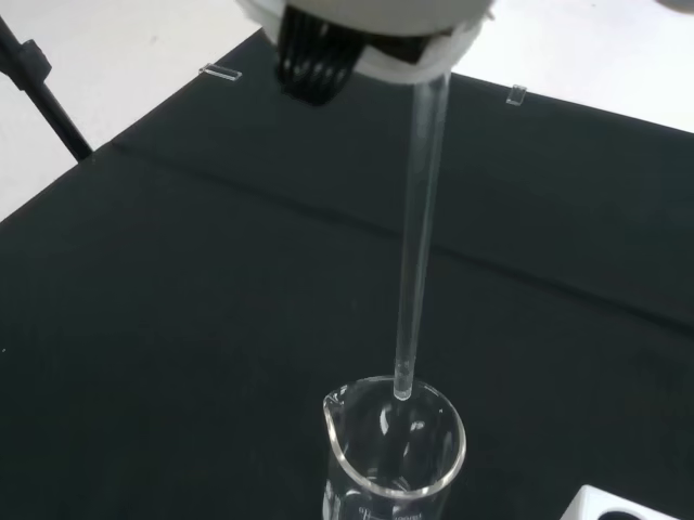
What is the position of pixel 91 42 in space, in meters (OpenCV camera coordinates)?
(-0.827, -0.700, 2.141)

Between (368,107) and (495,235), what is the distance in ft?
0.797

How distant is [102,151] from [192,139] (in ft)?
0.284

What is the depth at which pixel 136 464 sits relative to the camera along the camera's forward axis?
407mm

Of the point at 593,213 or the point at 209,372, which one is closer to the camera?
the point at 209,372

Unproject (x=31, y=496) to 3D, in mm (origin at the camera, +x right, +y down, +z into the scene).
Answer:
(-184, 137, 386)

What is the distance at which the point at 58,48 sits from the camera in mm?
2099

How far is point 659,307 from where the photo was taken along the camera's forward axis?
0.549 meters

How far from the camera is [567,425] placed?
0.455m

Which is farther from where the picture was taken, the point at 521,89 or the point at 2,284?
the point at 521,89

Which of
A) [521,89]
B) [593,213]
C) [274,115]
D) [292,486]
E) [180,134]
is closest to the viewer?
[292,486]

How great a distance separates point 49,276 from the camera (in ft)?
1.697

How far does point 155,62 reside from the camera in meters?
2.084

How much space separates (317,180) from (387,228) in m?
0.094

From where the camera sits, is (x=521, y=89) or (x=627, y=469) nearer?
(x=627, y=469)

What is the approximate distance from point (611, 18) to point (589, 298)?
128.6cm

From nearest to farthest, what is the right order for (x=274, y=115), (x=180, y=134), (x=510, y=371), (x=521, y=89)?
(x=510, y=371)
(x=180, y=134)
(x=274, y=115)
(x=521, y=89)

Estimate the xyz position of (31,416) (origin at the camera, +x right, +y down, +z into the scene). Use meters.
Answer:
(-0.202, 0.099, 0.425)

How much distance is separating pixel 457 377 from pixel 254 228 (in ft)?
0.730

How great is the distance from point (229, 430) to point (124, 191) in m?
0.277

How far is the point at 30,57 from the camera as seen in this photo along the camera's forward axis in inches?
24.33

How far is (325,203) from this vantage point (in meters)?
0.617

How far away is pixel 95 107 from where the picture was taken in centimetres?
186.0
